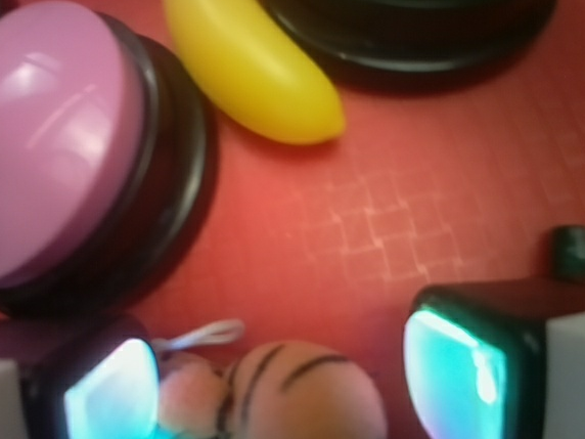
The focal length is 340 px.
1. Quick check: how far is the spot at pixel 98,187 from the spot at pixel 129,10? Use millimetres.
About 81 millimetres.
2. what depth is the spot at pixel 80,84 at
Use millimetres.
About 64 millimetres.
3. Estimate the camera's range to the spot at pixel 98,187. Use millimetres.
About 61 millimetres.
4. how far the spot at pixel 513,188 from the spot at pixel 180,150
Use millimetres.
About 81 millimetres.
